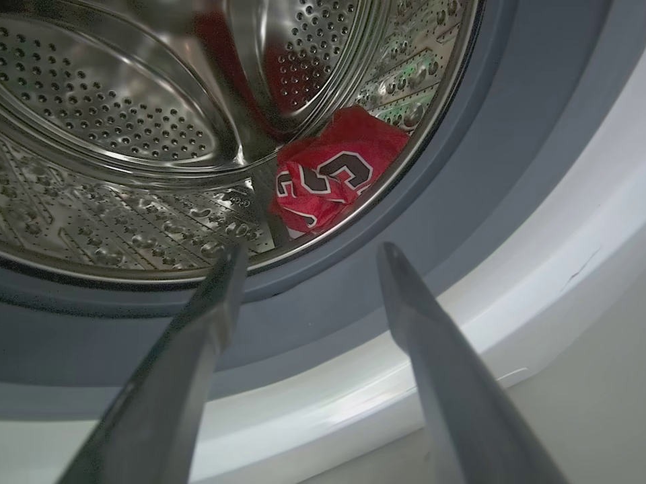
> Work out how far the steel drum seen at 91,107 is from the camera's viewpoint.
41.6 cm.
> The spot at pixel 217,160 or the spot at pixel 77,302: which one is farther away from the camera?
The spot at pixel 217,160.
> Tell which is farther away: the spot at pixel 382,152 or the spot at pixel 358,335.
The spot at pixel 382,152.
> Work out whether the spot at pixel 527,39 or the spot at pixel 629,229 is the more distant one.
The spot at pixel 629,229.
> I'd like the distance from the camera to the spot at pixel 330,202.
28.7 cm.
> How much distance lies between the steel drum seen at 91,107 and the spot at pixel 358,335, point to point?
45.4 cm.
